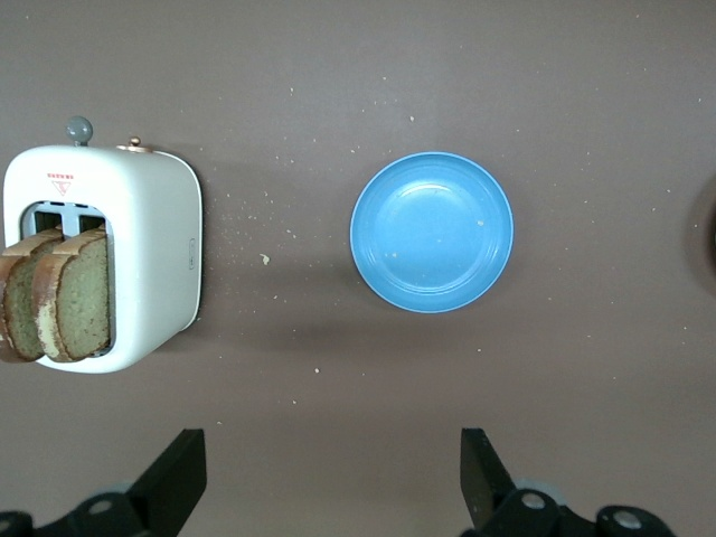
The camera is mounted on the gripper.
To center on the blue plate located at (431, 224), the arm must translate right.
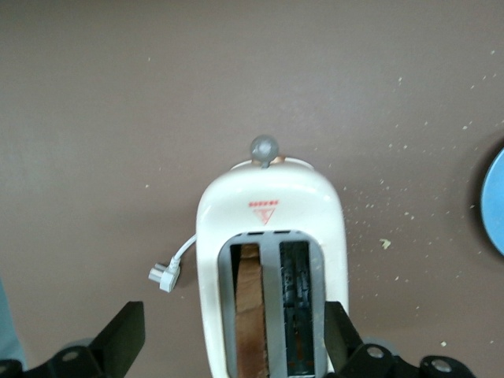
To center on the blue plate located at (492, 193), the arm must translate right.
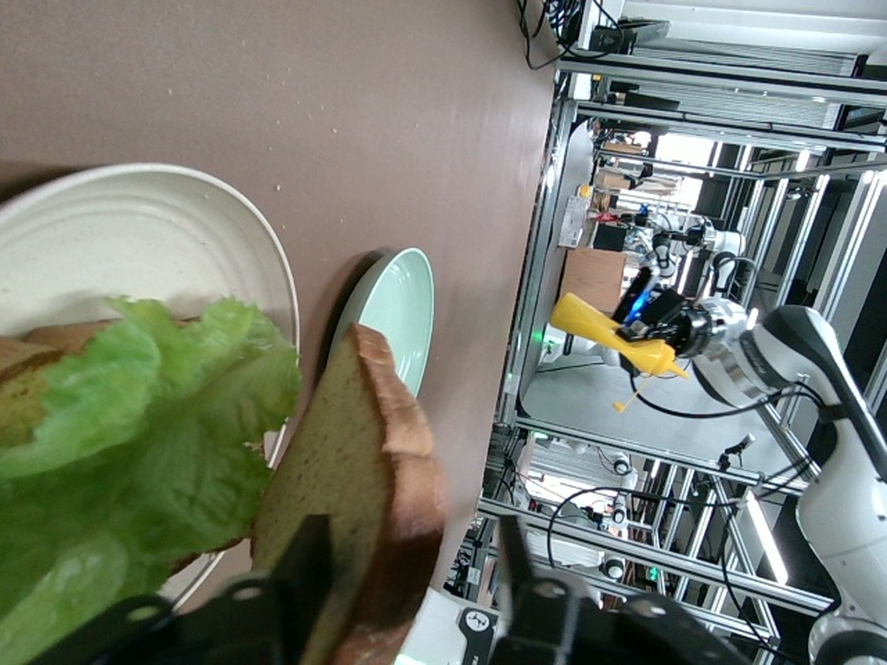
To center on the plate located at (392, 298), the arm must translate left.
